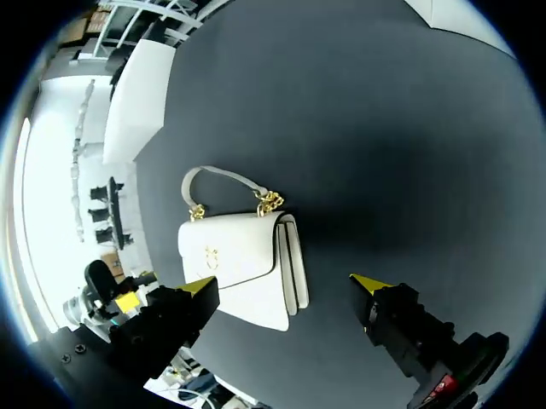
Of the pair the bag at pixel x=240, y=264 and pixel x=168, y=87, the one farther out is pixel x=168, y=87.
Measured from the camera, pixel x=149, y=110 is 313 mm away.
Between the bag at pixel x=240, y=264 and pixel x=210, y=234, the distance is 61 mm.
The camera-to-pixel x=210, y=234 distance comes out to 215 mm.
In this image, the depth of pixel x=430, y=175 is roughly 130 mm.
